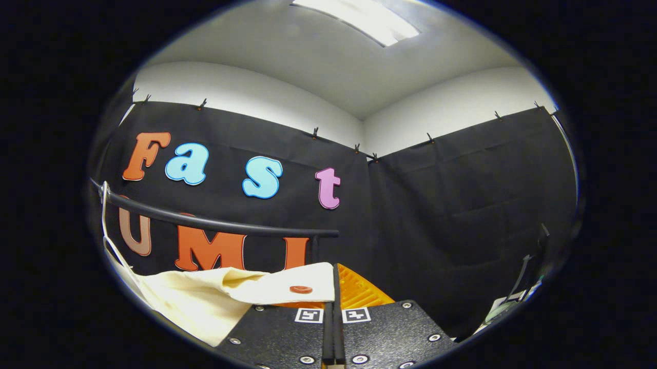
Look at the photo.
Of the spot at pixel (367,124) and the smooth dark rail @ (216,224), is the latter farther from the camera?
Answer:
No.
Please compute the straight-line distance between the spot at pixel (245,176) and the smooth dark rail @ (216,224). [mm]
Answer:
618
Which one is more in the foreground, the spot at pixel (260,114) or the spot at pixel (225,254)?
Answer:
spot at pixel (225,254)
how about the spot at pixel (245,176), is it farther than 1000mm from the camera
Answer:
No.
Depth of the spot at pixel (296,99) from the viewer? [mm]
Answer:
1996
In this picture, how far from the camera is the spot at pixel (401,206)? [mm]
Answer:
1094
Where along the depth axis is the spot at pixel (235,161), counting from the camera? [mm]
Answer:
732
